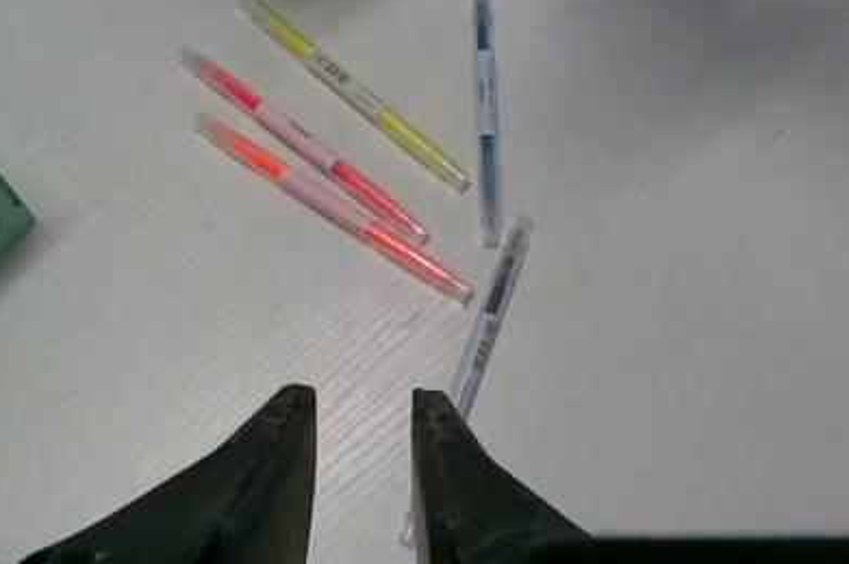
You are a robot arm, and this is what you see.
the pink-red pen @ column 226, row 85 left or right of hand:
left
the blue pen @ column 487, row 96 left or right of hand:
right
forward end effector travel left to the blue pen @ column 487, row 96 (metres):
0.258
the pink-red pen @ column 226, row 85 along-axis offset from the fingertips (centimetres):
26.2
